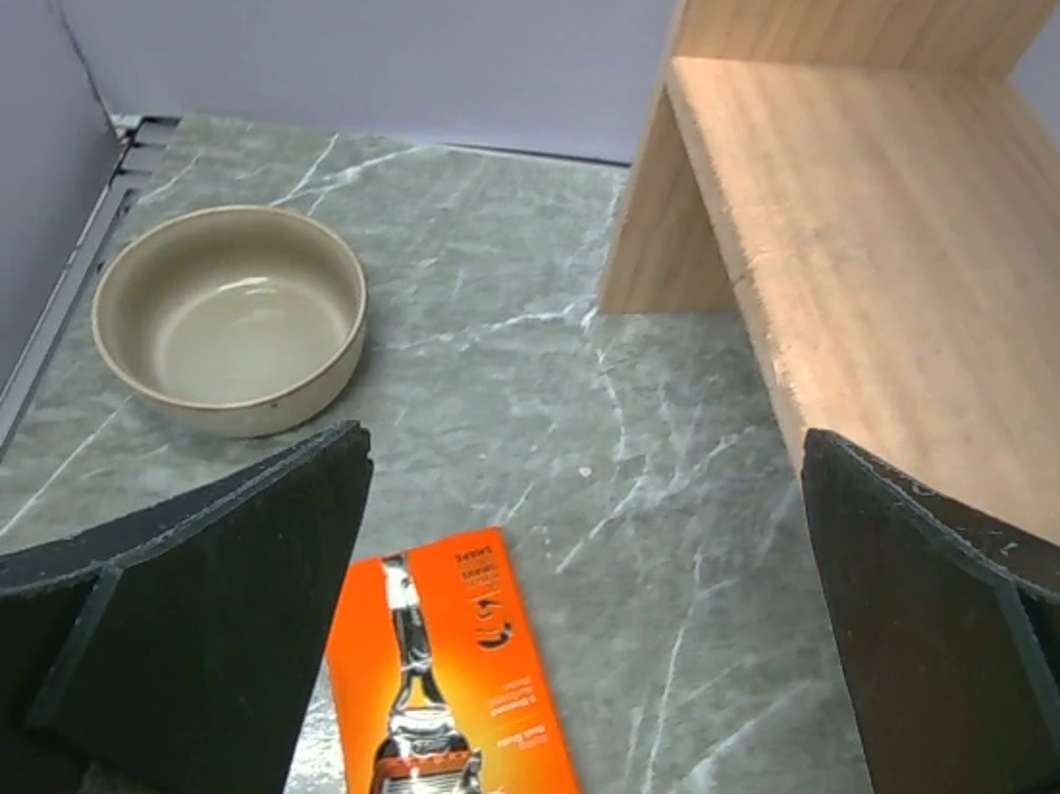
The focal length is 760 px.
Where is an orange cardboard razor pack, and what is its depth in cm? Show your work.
Location: (448, 719)
Endpoints: (339, 721), (539, 666)
Span in the image = sqrt((539 - 339)^2 + (721 - 666)^2) = 207 px
Actual span ≈ 9.8 cm
Distance = focal length * actual span / span in the image = 760 * 9.8 / 207 = 36.0 cm
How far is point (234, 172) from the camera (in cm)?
55.5
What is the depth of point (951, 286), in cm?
31.8
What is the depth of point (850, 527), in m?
0.118
